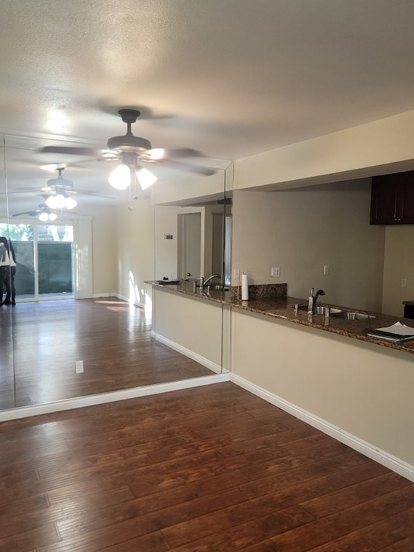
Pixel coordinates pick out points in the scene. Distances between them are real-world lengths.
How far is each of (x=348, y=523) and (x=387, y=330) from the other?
1.24 metres

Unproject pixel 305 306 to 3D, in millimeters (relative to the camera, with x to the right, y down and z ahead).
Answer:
(948, 291, 3879)

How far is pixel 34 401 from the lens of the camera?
11.8ft

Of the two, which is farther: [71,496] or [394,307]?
[394,307]

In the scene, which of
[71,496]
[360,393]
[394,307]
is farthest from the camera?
[394,307]

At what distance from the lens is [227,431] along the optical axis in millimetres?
3214

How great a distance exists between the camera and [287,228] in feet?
14.5

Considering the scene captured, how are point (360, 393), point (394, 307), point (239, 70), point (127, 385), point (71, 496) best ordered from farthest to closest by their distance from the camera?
point (394, 307) > point (127, 385) > point (360, 393) > point (71, 496) > point (239, 70)

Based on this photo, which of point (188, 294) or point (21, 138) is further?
point (188, 294)

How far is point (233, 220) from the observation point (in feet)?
13.8

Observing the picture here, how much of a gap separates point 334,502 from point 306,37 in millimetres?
2430

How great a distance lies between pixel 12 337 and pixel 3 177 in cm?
156

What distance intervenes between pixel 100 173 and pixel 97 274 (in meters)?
1.26

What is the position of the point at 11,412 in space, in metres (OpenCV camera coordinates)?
(-1.66, 1.16, 3.43)

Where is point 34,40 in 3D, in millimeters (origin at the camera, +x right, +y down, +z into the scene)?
(-735, -1007, 1725)

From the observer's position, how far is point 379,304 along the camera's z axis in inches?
202

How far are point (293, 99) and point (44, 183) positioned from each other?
116 inches

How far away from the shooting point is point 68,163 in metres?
3.95

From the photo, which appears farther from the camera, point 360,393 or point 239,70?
point 360,393

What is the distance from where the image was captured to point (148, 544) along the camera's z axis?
6.60 ft

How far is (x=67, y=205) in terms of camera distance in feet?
14.5

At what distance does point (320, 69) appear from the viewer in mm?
1973

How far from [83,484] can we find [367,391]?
2.00 meters
